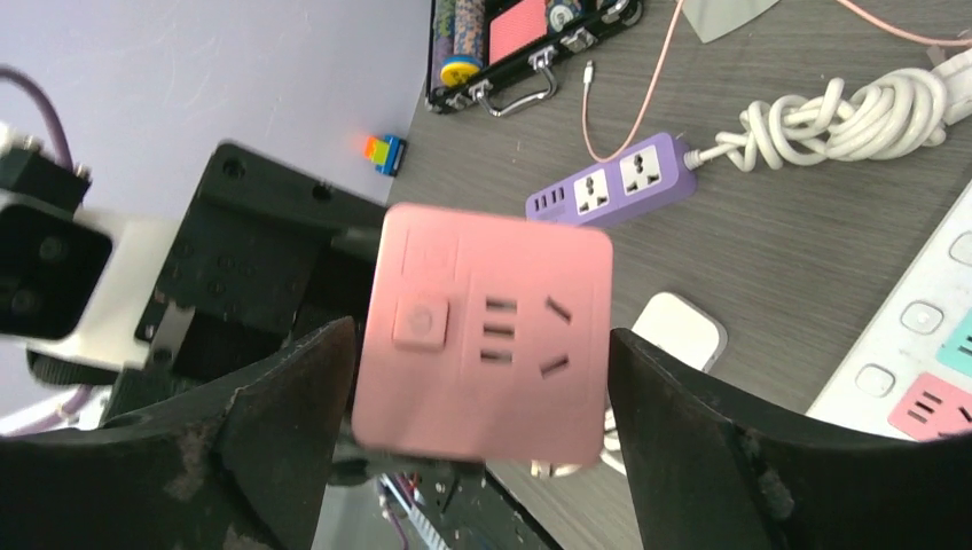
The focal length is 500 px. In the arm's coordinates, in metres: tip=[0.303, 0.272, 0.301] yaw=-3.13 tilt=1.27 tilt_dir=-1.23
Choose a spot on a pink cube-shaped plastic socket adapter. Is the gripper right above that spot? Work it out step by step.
Pink cube-shaped plastic socket adapter: pixel (484, 371)
Spot straight below the gripper: (788, 370)
Offset right in the image ~ 0.024 m, ignoring height (the point only appears left of the landing spot because of the viewpoint)
Offset up in the image ~ -0.013 m
Image right, in the arm's axes = (cos(yaw), sin(yaw)) = (cos(-3.13), sin(-3.13)) = (-1.000, -0.012)
Image up, in the arm's axes = (-sin(yaw), cos(yaw)) = (0.012, -1.000)
Move = offset right * image right + offset up * image up = 0.024 * (-1.000, -0.012) + (-0.013) * (0.012, -1.000) = (-0.024, 0.013) m
New position = tip + move = (0.303, 0.272) + (-0.024, 0.013) = (0.279, 0.285) m
Length of the move = sqrt((-0.024)**2 + 0.013**2) = 0.027 m
Lined up (within 0.02 m)? 0.027 >= 0.02, so no
